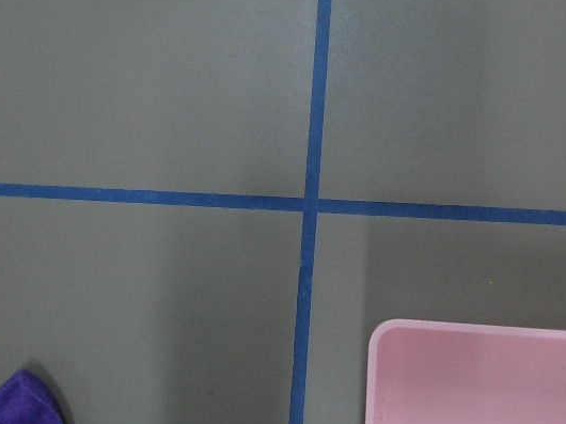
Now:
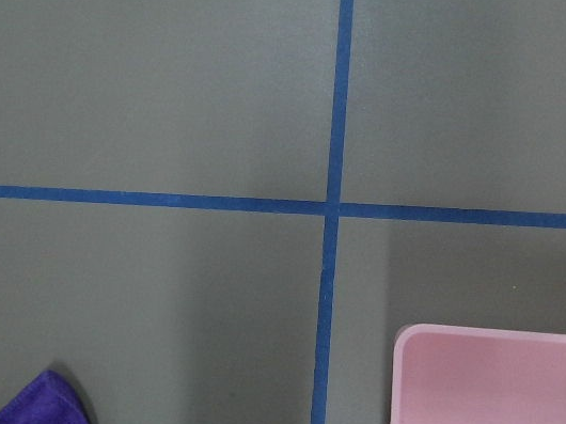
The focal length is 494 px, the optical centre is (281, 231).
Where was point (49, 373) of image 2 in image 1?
[24, 373]
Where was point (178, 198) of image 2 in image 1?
[156, 194]
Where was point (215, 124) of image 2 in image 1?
[192, 120]
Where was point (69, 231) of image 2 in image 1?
[44, 228]
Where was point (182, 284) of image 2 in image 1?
[159, 282]
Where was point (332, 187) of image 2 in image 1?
[310, 183]
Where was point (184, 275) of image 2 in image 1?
[161, 272]
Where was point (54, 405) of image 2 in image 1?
[29, 405]
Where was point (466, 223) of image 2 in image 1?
[443, 219]
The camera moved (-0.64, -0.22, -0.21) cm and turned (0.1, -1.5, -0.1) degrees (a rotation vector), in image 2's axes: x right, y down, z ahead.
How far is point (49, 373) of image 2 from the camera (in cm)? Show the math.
Same point in image 1: (24, 373)
Lens distortion: small
With the camera's turn undone = (24, 373) rotated by (-0.1, 1.5, 0.1) degrees = (40, 372)
Parallax in x = 40 - 49 = -9 px, too small to triangulate
Depth by eye: about 37.5 cm
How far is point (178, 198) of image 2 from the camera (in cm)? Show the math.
Same point in image 1: (156, 194)
Lens distortion: small
With the camera's turn undone = (156, 194) rotated by (-0.1, 1.5, 0.1) degrees = (170, 195)
Parallax in x = 170 - 178 = -8 px, too small to triangulate
Depth by eye: about 37.7 cm
